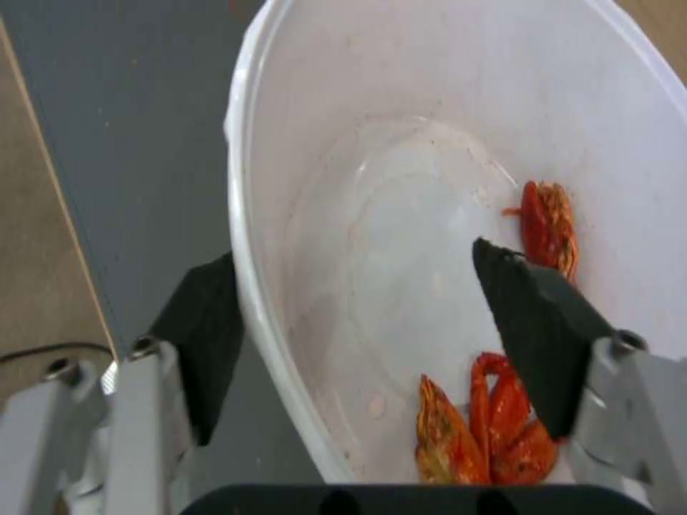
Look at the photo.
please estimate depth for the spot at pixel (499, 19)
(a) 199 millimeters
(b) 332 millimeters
(a) 199 millimeters
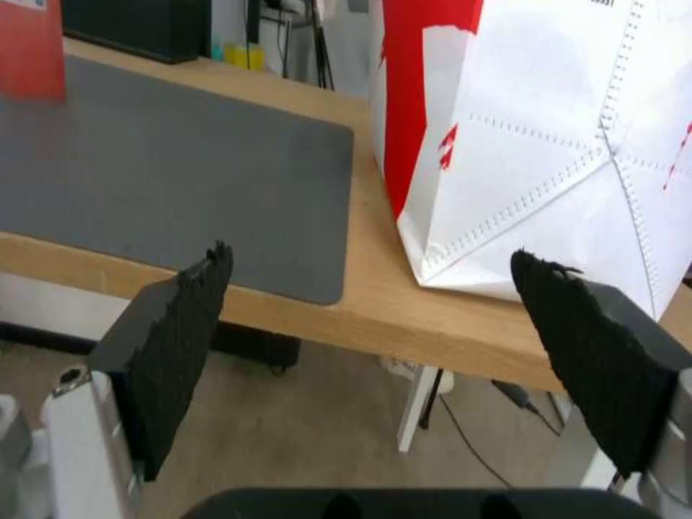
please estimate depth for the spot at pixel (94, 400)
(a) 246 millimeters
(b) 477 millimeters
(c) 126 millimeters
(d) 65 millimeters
(d) 65 millimeters
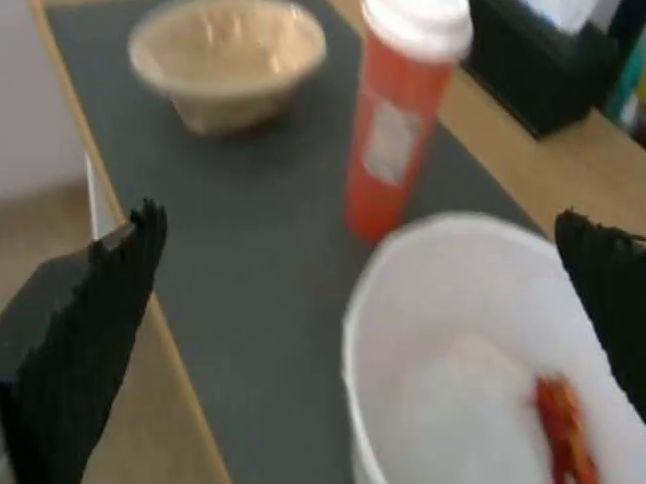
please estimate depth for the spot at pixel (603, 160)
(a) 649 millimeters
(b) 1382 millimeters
(a) 649 millimeters
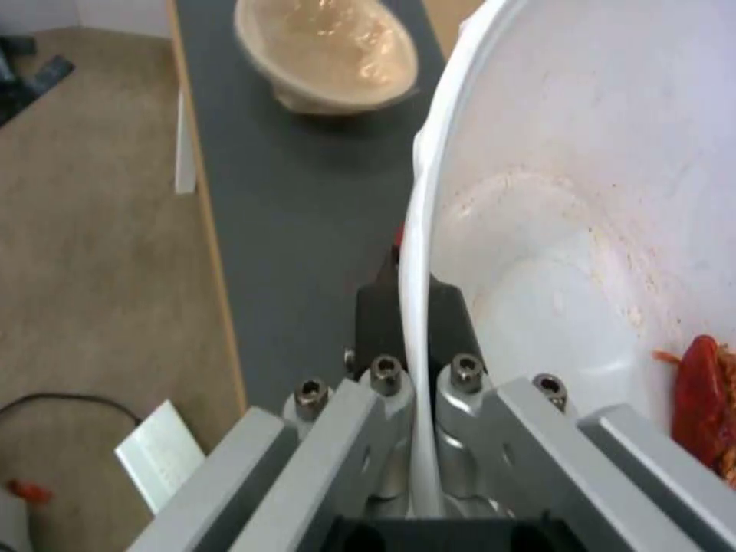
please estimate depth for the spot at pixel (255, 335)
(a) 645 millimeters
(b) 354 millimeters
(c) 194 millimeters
(b) 354 millimeters
